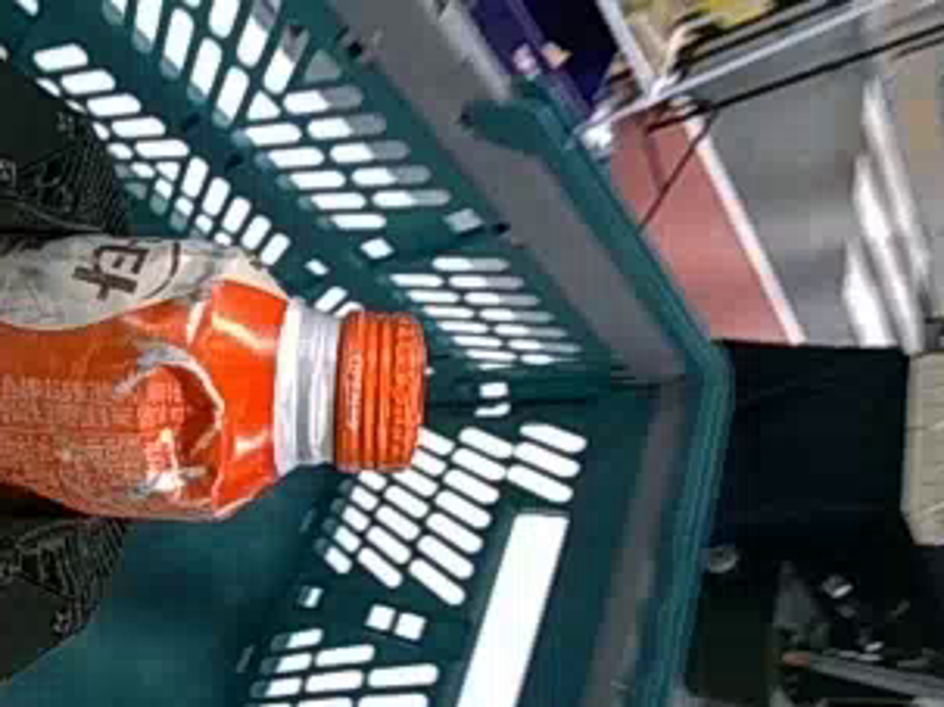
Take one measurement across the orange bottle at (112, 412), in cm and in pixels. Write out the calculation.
Real size ≈ 6.5 cm
Edges: (107, 514), (123, 237)
Size in pixels = sqrt((123 - 107)^2 + (514 - 237)^2) = 277 px
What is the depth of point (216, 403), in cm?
14.7
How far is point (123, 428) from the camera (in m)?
0.141
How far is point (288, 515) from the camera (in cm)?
44.5
